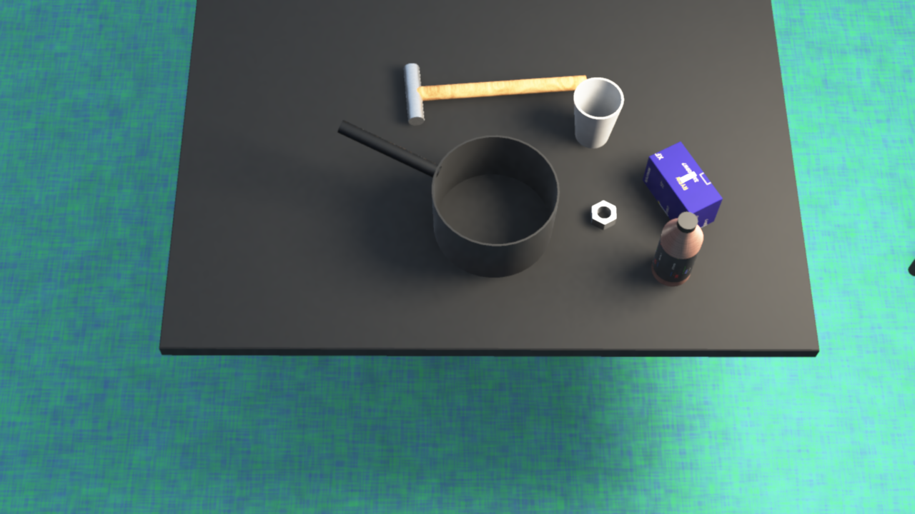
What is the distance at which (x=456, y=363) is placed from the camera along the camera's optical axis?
8.962 ft

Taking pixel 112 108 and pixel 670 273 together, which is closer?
pixel 670 273

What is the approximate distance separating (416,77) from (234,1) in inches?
14.69

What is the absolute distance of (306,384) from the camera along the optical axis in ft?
8.874

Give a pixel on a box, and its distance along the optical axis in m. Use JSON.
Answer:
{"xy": [681, 185], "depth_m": 2.142}

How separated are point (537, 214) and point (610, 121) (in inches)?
7.56

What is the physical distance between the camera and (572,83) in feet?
7.525

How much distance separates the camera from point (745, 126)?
228.7 cm

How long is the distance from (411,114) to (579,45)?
13.27 inches

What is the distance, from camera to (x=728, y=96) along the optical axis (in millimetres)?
2314

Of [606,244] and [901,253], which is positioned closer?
[606,244]

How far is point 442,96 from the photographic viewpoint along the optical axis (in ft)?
7.496

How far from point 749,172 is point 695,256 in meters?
0.252

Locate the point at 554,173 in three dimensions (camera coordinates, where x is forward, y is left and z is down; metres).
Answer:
(2.104, -0.152, -0.132)

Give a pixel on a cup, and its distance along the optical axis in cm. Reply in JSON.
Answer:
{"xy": [598, 106], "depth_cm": 224.9}

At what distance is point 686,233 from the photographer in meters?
2.019

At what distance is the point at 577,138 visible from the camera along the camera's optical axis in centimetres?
226.3

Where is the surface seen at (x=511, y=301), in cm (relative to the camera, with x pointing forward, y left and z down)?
(212.7, -8.6, 7.1)

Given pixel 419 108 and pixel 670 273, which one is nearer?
pixel 670 273
